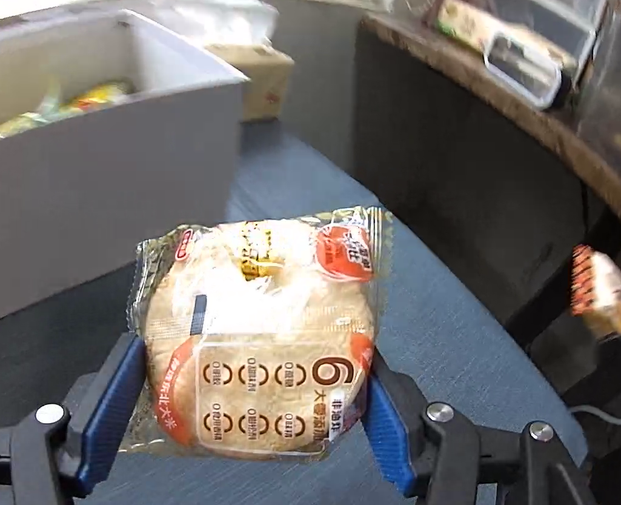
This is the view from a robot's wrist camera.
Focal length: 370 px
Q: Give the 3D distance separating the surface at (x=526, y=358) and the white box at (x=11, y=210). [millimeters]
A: roughly 376 mm
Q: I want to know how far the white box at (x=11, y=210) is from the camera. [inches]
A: roughly 5 in
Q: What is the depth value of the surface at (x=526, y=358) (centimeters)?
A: roughly 27 cm
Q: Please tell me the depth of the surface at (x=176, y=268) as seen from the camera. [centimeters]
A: roughly 11 cm
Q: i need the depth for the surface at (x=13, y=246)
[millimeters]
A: roughly 149 mm
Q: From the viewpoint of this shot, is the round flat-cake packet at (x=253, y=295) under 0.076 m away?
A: no
